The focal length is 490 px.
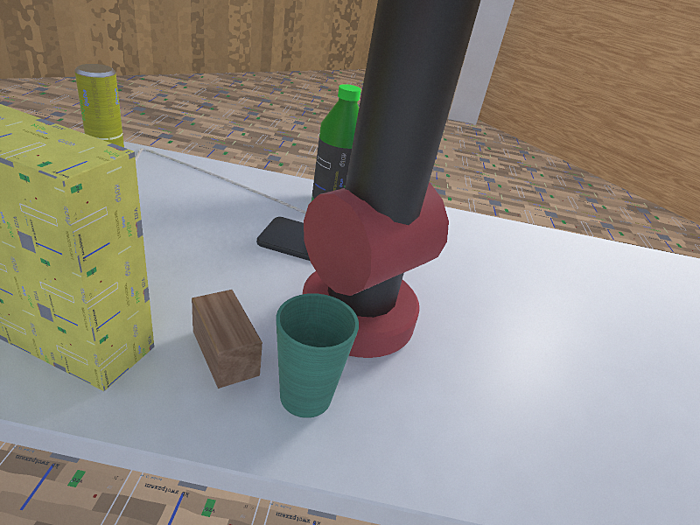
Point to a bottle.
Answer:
(336, 142)

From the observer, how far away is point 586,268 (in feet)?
2.371

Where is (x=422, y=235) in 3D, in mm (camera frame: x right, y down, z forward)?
(68, -25, 459)

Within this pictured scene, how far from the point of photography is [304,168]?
228.4 cm

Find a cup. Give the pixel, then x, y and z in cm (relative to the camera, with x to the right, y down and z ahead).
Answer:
(308,364), at (-3.2, 8.0, 38.2)

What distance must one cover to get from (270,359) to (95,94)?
19.32 inches

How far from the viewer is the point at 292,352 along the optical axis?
37.9 centimetres

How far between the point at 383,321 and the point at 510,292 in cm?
22.6

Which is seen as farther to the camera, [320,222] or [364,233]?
[320,222]

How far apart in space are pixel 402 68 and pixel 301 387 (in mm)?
262

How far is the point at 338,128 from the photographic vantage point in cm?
66.1

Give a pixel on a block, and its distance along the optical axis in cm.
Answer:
(226, 338), 43.1 cm

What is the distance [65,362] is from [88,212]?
163mm

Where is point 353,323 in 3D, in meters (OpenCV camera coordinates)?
(0.003, 0.051, 0.407)

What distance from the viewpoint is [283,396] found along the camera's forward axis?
429 mm

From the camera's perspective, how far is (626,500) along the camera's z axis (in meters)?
0.415

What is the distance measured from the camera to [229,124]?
258.2 cm

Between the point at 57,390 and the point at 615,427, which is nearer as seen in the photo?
the point at 57,390

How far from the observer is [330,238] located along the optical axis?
0.456m

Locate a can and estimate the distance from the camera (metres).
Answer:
[100, 102], 0.706 metres

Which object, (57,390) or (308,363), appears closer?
(308,363)
